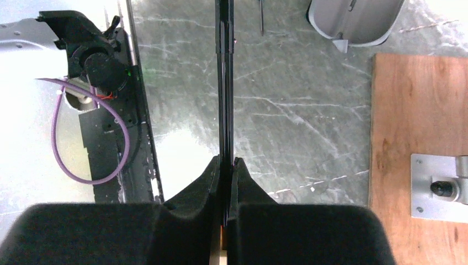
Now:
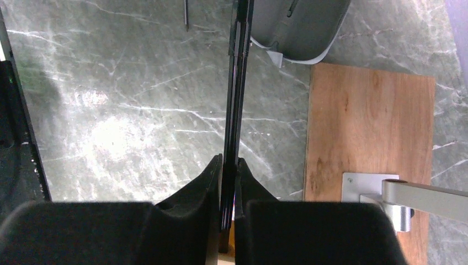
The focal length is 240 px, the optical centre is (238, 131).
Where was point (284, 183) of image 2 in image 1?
[350, 162]
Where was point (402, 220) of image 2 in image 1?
out of view
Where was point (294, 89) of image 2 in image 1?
[357, 78]
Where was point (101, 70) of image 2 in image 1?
[197, 69]
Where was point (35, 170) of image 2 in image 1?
[148, 143]
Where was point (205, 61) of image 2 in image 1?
[277, 58]
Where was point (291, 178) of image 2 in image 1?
[357, 158]
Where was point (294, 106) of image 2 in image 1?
[358, 93]
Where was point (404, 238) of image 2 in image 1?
out of view
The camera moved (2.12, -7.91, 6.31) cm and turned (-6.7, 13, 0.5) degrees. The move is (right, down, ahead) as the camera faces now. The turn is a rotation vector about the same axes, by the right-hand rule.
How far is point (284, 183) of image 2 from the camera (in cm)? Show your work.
Match in image 1: (350, 162)
Lens distortion: small
Without the rotation = (350, 162) rotated by (6.7, -13, -0.5) degrees = (289, 132)
Shift in y = 132 - 183 = -51 px
Pixels from centre = 132 - 131 = 1 px
Depth = (focal length * move down - pixels from centre * move ahead) / shift = (240 * (-7.91) - 1 * 6.31) / (-51) = (-1898.4 - 6.31) / (-51) = -1904.71 / (-51) = 37.3 cm
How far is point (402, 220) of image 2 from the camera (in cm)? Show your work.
Match in image 1: out of view, so can't triangulate
Depth ≈ 31.4 cm
